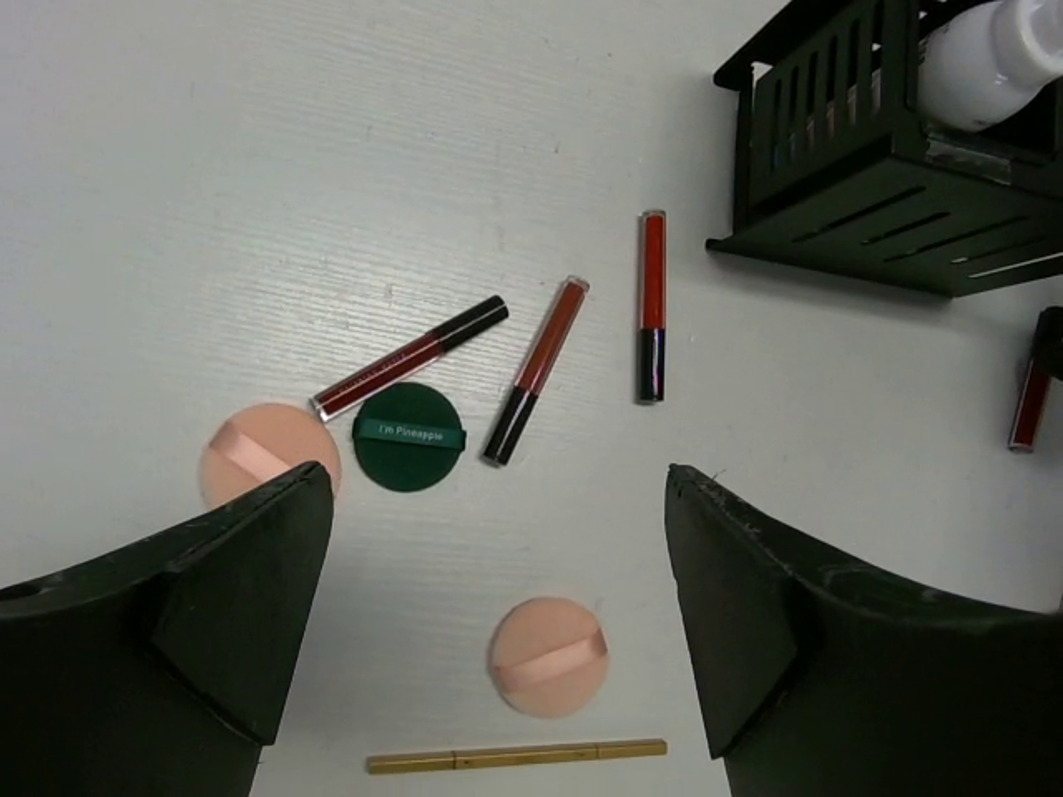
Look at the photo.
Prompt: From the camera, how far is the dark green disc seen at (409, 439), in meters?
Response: 0.307

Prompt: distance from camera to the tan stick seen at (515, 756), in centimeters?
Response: 31.8

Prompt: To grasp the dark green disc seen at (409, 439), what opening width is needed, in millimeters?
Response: 52

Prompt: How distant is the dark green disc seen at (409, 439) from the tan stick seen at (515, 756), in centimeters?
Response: 16.4

